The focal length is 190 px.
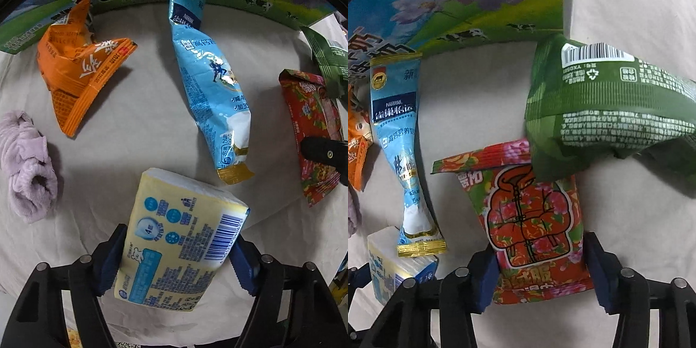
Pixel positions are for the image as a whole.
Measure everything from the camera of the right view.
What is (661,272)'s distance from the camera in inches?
5.08

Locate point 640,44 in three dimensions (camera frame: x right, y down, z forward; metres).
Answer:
(0.093, -0.112, 0.105)

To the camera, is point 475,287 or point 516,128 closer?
point 475,287

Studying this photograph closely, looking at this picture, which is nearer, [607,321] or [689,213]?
[689,213]

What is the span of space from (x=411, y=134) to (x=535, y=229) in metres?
0.132

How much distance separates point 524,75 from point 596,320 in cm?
25.3

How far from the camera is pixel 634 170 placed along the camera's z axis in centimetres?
12.3

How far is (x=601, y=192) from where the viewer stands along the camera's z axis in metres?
0.131

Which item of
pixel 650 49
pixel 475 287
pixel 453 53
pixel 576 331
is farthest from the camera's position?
pixel 576 331

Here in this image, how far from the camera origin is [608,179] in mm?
128

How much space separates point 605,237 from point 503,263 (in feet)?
0.275

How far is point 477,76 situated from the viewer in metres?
0.134

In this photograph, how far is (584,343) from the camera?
161 mm

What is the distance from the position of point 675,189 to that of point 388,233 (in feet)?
0.953

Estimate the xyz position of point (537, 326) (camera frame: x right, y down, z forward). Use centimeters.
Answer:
(1.2, 17.6, 16.4)

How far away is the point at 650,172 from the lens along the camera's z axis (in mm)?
120

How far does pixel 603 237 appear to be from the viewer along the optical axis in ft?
0.443
